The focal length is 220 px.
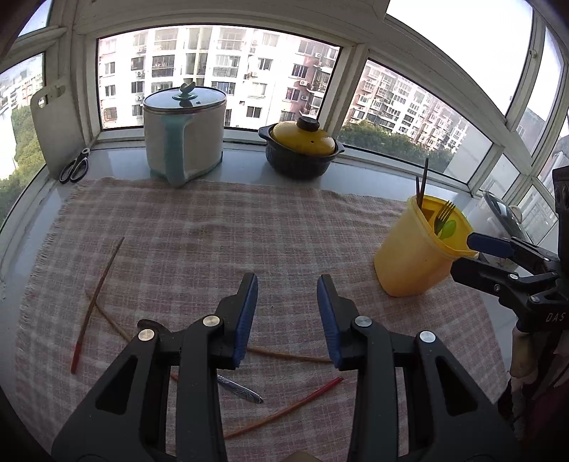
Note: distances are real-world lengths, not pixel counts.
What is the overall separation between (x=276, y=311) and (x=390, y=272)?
0.18 meters

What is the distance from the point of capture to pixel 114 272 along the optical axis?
234mm

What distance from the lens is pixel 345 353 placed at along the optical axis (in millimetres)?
64

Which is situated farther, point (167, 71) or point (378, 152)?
point (378, 152)

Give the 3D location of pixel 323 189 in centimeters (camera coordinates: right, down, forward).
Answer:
(8.5, -7.7, 48.3)

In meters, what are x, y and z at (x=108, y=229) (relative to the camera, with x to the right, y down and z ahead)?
(-0.292, 0.008, 0.275)

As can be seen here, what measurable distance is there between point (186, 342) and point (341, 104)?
57.0 cm

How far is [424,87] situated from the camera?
0.47 meters

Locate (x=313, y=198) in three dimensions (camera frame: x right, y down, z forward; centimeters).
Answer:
(5.8, -5.2, 44.4)

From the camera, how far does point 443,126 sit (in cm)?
59.4

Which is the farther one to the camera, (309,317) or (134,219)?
(134,219)

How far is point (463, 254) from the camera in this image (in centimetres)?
21.9

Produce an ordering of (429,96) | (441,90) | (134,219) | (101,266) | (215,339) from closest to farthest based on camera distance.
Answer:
(215,339) → (101,266) → (134,219) → (441,90) → (429,96)

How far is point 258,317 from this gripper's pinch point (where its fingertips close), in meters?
0.15

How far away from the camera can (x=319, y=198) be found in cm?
44.9

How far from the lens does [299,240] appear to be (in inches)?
14.20

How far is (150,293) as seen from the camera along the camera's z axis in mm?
235

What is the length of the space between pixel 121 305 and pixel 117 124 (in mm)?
528

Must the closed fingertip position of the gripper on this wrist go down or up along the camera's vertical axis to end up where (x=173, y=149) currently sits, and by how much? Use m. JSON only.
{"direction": "up", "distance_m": 0.151}

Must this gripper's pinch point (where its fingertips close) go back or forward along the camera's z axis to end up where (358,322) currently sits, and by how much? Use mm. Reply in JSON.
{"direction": "back", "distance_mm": 55}

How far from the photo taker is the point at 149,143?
0.34 m

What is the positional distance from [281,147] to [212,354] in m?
0.41

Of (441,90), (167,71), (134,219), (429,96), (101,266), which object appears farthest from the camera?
(429,96)

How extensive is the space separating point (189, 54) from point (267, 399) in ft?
2.16

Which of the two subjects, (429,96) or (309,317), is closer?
(309,317)

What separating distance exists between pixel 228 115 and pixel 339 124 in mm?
296

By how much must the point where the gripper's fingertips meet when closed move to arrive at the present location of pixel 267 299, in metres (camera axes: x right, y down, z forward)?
(-0.023, 0.064, 0.146)
